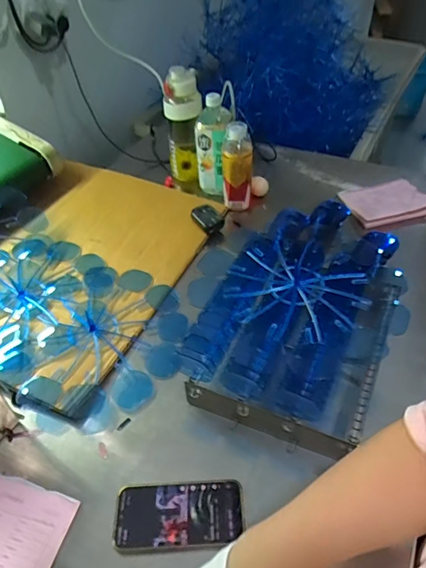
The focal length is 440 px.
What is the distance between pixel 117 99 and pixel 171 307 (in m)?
0.85

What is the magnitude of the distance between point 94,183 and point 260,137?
494 millimetres

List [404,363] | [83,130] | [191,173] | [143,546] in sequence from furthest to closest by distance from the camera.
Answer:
[83,130], [191,173], [404,363], [143,546]

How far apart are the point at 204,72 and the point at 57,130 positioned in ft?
2.30

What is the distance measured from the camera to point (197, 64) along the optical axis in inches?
65.70

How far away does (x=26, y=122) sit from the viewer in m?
1.15

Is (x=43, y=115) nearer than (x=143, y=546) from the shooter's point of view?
No

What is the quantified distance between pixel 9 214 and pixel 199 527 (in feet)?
2.24

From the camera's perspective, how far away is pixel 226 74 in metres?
1.41

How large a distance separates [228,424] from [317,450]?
5.10 inches

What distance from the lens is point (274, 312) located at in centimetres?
62.5

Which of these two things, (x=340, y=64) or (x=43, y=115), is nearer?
(x=43, y=115)

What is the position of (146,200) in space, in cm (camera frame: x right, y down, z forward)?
(-15.1, -18.8, 99.0)

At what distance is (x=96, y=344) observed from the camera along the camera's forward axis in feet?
2.40

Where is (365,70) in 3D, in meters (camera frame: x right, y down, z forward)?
(0.616, -0.862, 1.768)

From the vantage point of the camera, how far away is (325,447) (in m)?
0.57

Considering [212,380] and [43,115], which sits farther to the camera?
[43,115]

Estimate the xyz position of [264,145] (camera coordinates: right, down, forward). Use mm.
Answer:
(147, -396, 1256)

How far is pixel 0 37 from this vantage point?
0.98 metres

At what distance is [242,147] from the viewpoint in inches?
36.60

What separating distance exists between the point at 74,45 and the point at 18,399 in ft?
3.14

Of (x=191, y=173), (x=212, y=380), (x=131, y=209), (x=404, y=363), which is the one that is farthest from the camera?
(x=191, y=173)

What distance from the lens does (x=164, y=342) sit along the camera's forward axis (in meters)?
0.75
